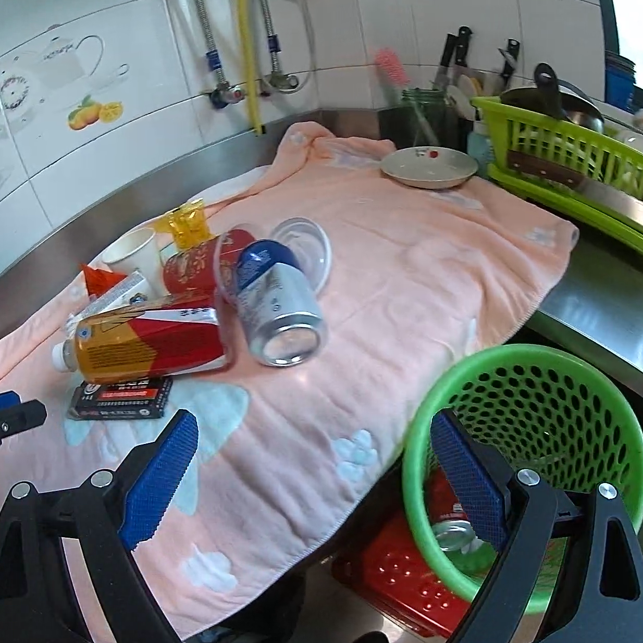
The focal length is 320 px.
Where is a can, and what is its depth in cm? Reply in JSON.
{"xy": [279, 311], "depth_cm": 23.7}
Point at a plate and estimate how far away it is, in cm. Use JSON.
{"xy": [430, 167], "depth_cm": 53.6}
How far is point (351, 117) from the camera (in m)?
0.615
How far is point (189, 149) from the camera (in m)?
0.518
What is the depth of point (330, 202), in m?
0.490
